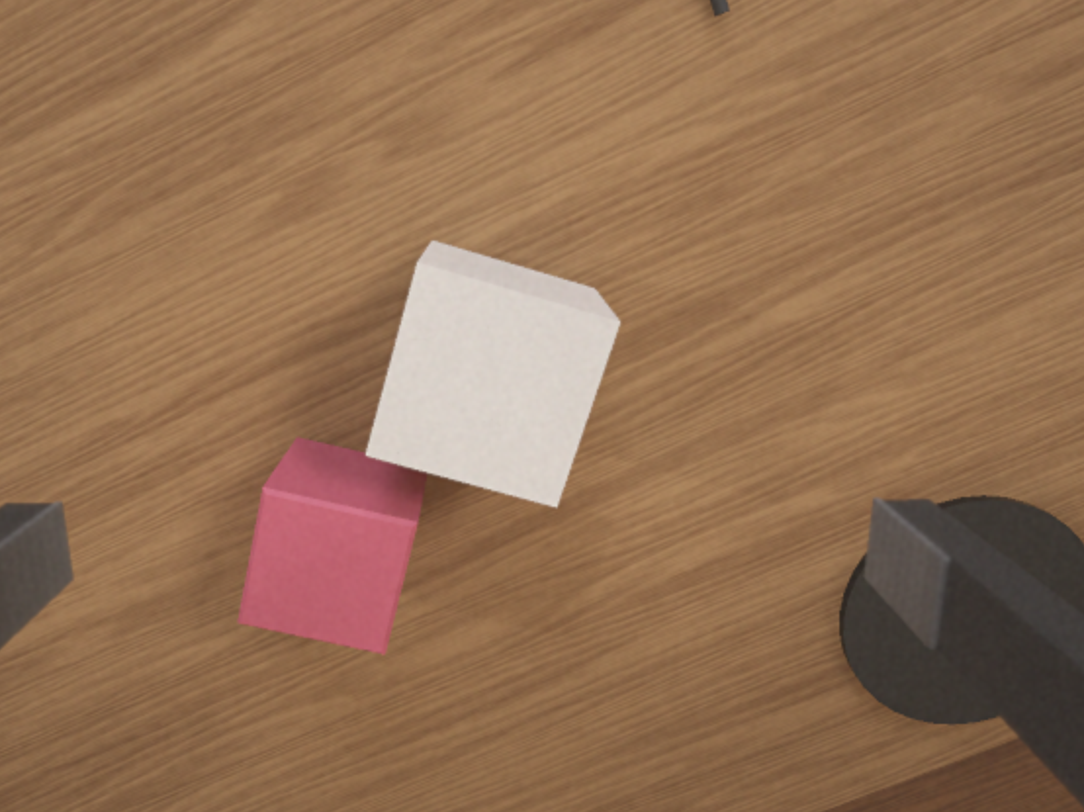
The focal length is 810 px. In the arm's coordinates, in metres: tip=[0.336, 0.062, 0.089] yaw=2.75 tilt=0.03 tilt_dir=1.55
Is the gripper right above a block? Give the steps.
Block: at (492, 374)
Going straight down, the gripper lands at: (478, 353)
Gap right in the image ≈ 0.003 m
Gap up in the image ≈ -0.005 m
Image right, in the arm's axes = (cos(yaw), sin(yaw)) = (cos(2.75), sin(2.75)) = (-0.924, 0.382)
Image up, in the arm's axes = (-sin(yaw), cos(yaw)) = (-0.382, -0.924)
Move = gap right × image right + gap up × image up = 0.003 × (-0.924, 0.382) + (-0.005) × (-0.382, -0.924) = (-0.001, 0.006) m
New position = tip + move = (0.336, 0.062) + (-0.001, 0.006) = (0.335, 0.068) m
Distance to move = √((-0.001)² + 0.006²) = 0.006 m
Lined up (within 0.02 m)? 0.006 < 0.02, so yes
